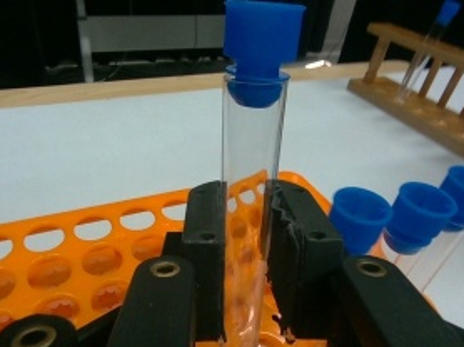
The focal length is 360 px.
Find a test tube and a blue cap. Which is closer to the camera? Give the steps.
Test tube: at (262, 24), depth ≈ 6.0 cm
Blue cap: at (424, 206), depth ≈ 11.1 cm
Depths: 6.0 < 11.1
Closer to the camera: test tube
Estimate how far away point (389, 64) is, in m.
0.68
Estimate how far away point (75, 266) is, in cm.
15.9
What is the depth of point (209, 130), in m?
0.37
